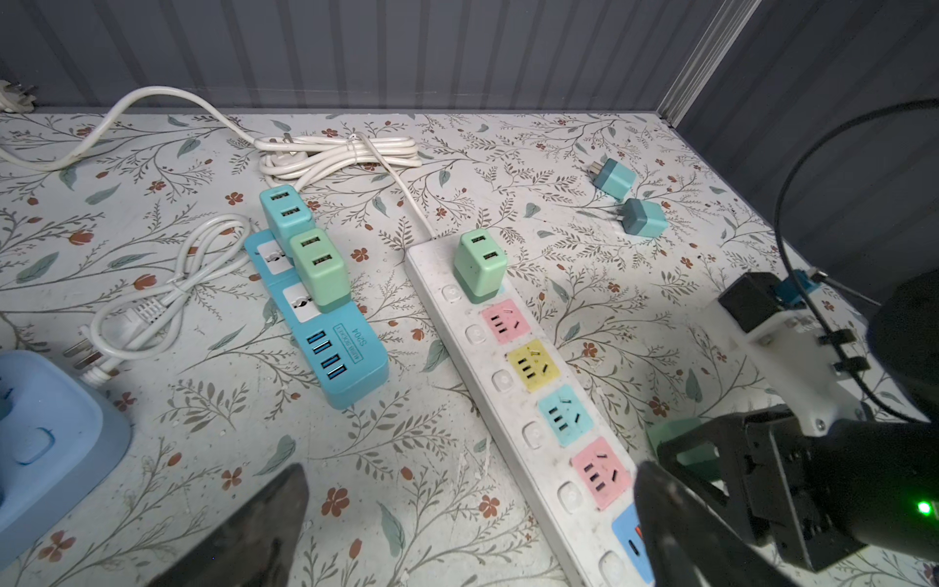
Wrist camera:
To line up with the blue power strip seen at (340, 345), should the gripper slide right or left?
left
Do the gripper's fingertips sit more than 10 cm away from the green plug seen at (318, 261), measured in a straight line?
Yes.
